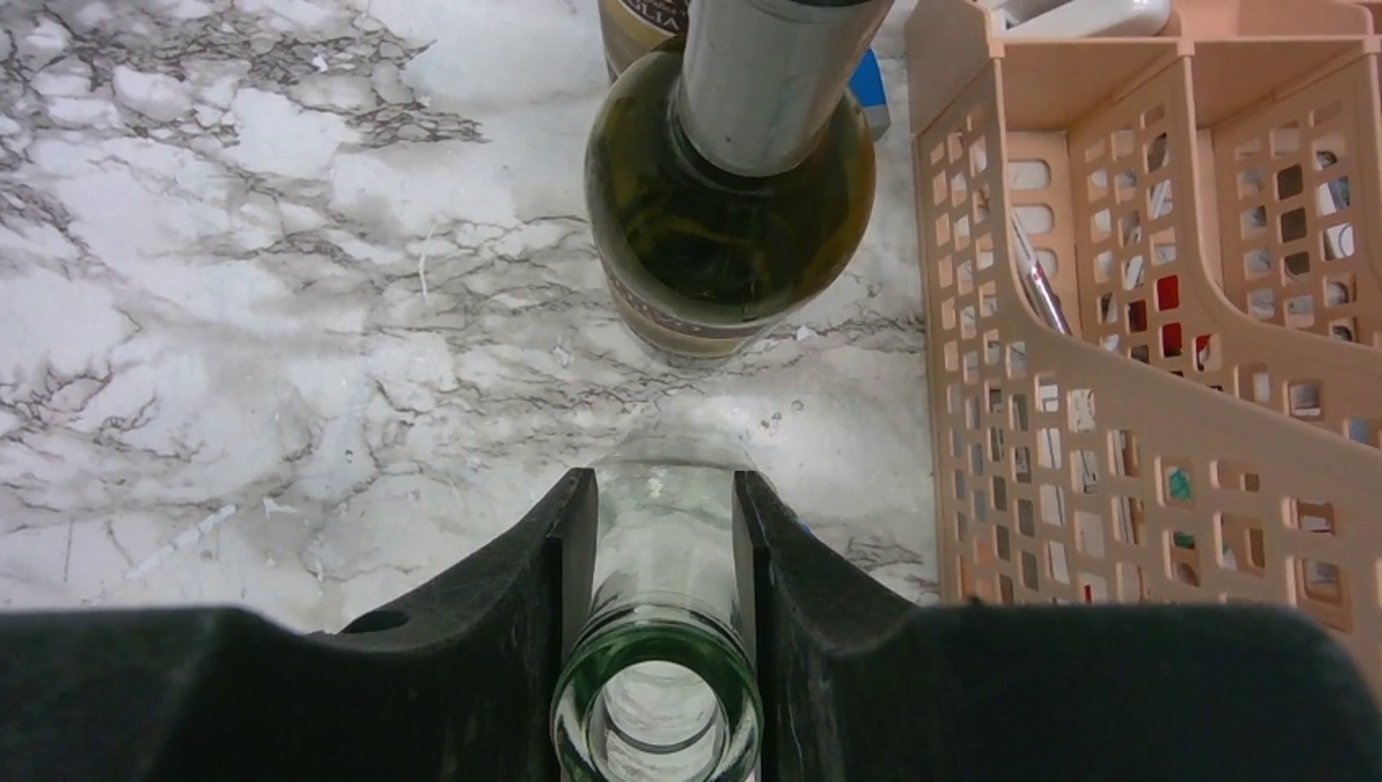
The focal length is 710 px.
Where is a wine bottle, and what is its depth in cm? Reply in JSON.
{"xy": [732, 142], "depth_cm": 12.7}
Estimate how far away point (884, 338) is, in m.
0.36
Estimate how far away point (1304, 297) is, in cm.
32.8
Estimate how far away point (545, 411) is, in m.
0.35
